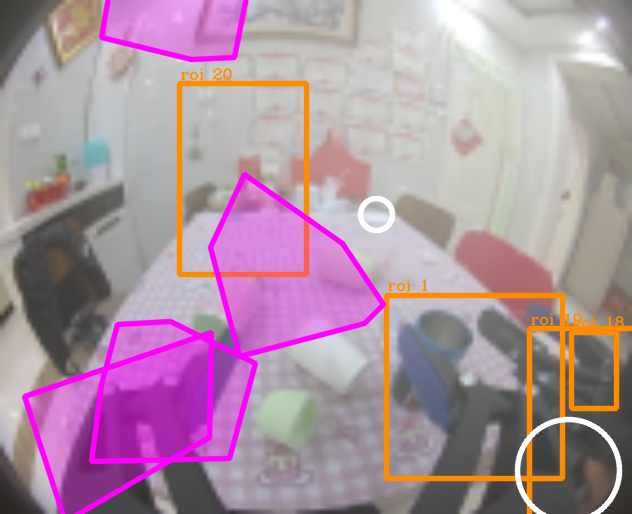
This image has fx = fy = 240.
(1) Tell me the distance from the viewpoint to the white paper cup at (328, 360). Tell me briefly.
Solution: Estimated at 25 centimetres.
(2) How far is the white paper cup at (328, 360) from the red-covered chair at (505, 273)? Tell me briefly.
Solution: approx 69 centimetres
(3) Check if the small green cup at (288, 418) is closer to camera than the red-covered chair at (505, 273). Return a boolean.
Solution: True
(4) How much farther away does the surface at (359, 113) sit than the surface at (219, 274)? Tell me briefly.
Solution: Around 71 centimetres deeper.
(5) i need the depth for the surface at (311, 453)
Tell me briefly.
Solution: Close to 19 centimetres.
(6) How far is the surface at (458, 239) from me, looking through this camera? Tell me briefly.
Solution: It's about 217 centimetres away.
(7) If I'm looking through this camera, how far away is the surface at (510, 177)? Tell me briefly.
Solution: I'd say 153 centimetres.
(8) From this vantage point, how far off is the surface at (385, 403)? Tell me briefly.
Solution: It's 25 centimetres away.
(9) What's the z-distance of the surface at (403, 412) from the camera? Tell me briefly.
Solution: Roughly 24 centimetres.
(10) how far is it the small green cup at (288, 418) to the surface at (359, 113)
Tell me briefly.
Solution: That's roughly 145 centimetres.
